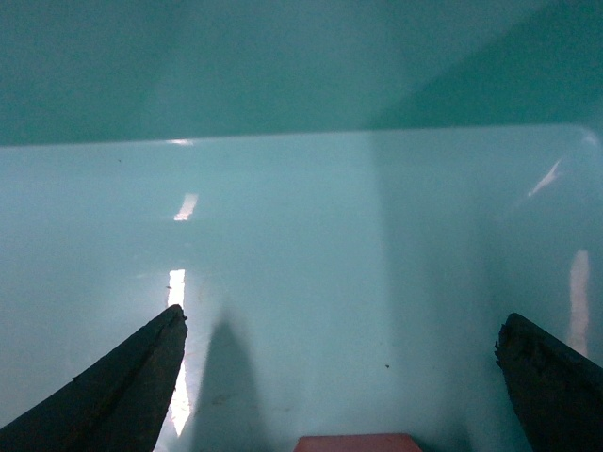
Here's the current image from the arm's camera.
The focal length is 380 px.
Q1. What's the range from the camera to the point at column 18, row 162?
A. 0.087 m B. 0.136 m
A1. B

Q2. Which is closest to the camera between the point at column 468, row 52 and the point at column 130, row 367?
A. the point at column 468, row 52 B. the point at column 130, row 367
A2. B

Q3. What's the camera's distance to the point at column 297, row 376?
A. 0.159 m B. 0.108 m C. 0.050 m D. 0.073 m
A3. B

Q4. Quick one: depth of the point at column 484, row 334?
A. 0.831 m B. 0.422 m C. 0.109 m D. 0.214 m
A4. C

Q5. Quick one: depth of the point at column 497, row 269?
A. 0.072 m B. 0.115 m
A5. B

